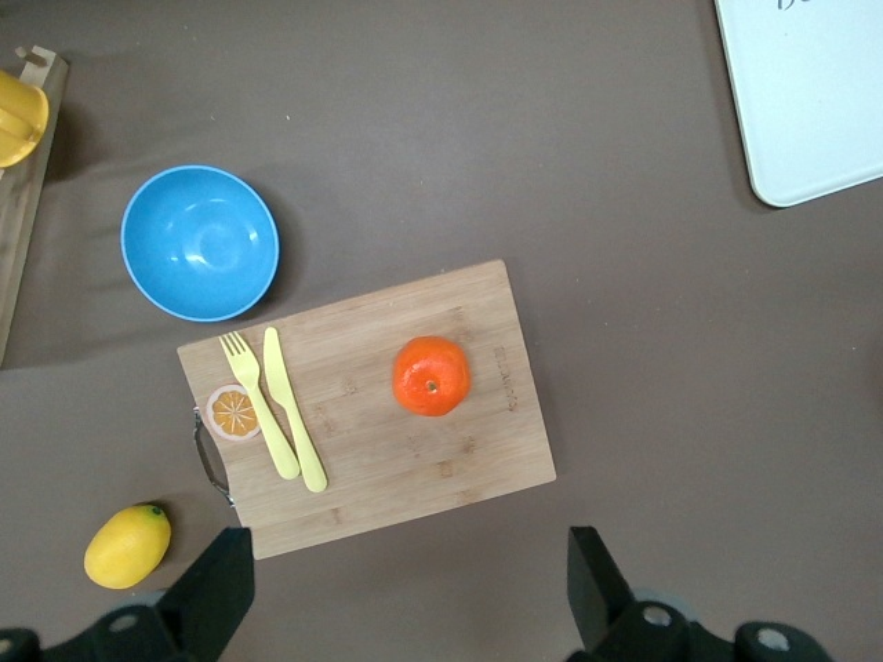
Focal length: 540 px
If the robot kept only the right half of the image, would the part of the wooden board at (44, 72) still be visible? no
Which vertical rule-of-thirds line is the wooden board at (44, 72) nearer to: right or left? left
